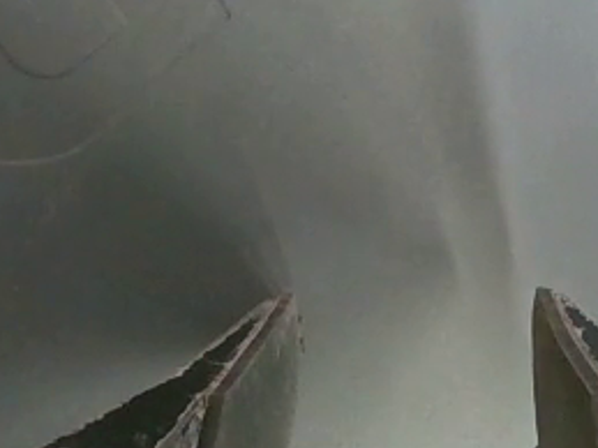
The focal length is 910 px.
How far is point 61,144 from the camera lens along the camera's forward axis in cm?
13.9

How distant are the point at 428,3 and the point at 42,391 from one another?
8.9 centimetres

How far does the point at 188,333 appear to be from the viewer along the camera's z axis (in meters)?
0.15

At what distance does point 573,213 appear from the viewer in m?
0.17

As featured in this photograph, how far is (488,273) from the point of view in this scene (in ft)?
0.55

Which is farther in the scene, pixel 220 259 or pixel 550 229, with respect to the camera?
pixel 550 229

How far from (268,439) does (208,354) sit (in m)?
0.02

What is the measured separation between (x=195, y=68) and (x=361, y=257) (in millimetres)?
43

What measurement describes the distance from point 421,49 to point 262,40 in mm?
28

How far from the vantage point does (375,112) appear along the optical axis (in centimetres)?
15.4

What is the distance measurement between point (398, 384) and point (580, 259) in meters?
0.04

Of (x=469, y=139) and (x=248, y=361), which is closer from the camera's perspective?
(x=248, y=361)

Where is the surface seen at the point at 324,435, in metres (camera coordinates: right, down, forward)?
(0.005, 0.038, 0.163)

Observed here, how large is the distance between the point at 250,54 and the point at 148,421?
69 millimetres

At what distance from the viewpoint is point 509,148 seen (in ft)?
0.54

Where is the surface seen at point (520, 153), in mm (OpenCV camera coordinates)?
(41, -13, 166)

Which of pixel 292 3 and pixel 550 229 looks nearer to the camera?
pixel 292 3

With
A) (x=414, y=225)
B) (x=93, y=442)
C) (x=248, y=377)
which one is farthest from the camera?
(x=414, y=225)

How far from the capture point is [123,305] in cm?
14.7

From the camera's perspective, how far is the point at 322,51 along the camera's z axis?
5.88 inches

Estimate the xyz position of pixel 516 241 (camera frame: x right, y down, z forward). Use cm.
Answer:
(4.1, 0.3, 16.9)

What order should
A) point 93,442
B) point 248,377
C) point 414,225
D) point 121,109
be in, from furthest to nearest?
point 414,225
point 121,109
point 248,377
point 93,442

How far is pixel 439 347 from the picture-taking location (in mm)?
168
